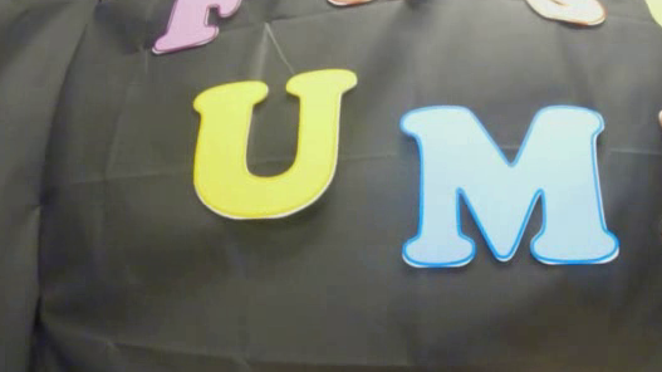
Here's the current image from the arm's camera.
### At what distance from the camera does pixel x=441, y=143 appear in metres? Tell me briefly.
It's roughly 0.664 m from the lens.

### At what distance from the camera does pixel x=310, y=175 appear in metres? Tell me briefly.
It's roughly 0.721 m from the lens.

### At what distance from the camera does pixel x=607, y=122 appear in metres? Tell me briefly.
It's roughly 0.634 m from the lens.

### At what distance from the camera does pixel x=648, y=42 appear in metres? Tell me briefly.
It's roughly 0.649 m from the lens.

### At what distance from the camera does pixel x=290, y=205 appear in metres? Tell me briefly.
It's roughly 0.717 m from the lens.

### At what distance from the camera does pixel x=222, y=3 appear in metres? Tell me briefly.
It's roughly 0.906 m from the lens.

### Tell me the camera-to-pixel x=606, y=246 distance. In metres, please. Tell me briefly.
It's about 0.587 m away.

